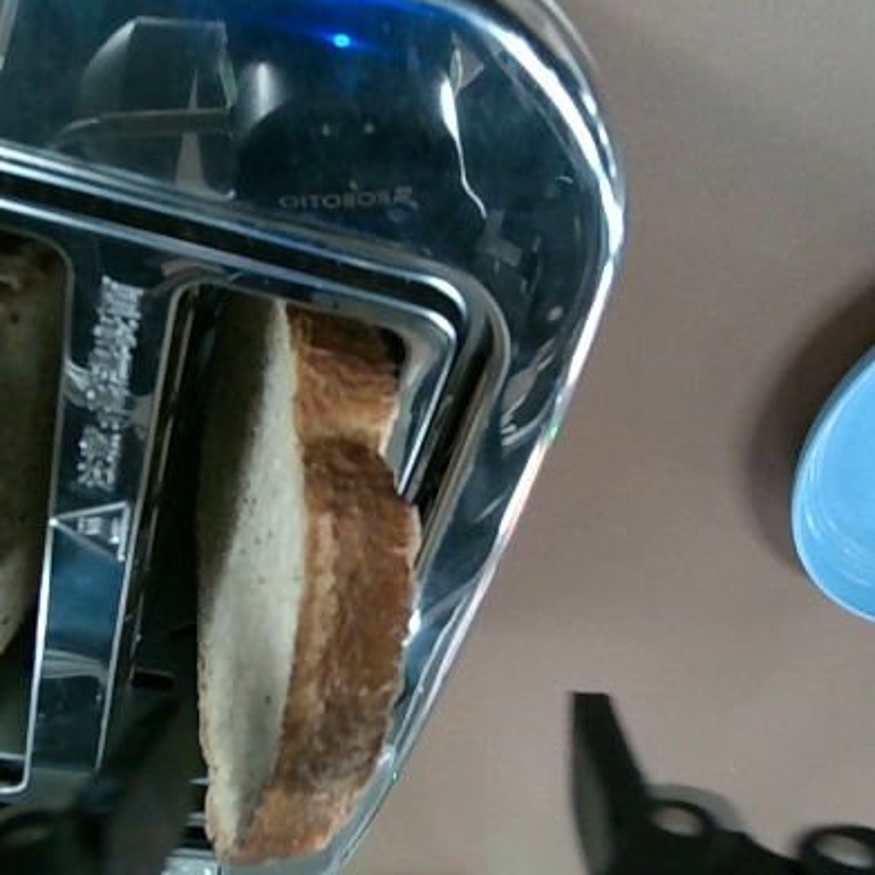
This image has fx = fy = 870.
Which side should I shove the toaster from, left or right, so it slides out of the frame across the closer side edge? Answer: right
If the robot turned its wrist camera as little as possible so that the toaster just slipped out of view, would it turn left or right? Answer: right
